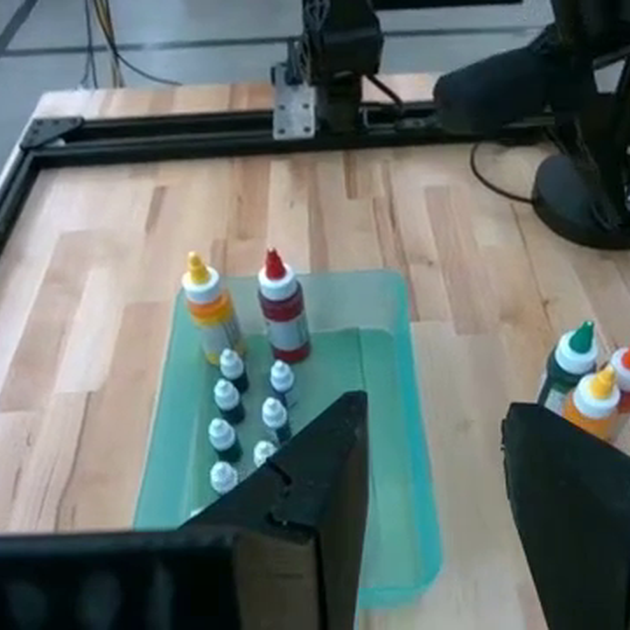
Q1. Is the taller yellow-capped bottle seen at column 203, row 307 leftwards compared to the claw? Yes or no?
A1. yes

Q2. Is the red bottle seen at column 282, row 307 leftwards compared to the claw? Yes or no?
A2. yes

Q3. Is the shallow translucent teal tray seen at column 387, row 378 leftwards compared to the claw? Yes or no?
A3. yes

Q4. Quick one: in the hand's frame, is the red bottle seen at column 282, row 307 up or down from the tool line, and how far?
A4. For the arm to point straight at the red bottle seen at column 282, row 307, its up/down shift in the gripper frame is 86 mm down.

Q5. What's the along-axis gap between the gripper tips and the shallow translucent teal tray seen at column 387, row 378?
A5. Approx. 346 mm.

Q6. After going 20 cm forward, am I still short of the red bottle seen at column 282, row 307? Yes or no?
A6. yes

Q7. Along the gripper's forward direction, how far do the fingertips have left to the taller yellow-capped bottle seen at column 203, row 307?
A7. Roughly 314 mm ahead of the tips.

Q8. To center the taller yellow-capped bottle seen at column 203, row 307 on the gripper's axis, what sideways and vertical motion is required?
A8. To center the taller yellow-capped bottle seen at column 203, row 307 on the tool axis, the gripper moves 155 mm to the left and 83 mm down.

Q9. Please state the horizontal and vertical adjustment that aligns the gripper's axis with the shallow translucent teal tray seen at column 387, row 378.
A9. It's 15 mm to the left and 159 mm down.

